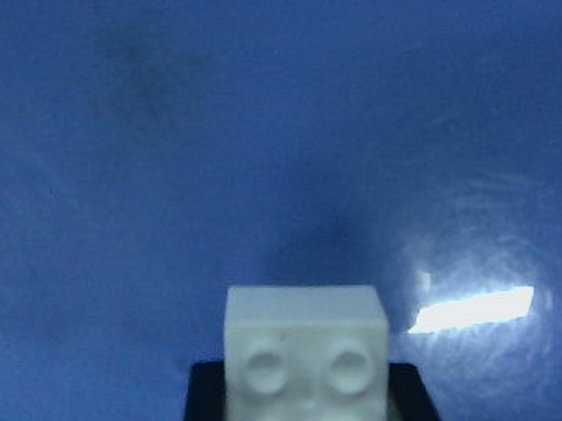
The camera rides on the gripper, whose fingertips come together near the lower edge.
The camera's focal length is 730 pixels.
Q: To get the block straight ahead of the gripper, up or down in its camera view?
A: up
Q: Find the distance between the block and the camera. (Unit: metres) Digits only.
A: 0.132
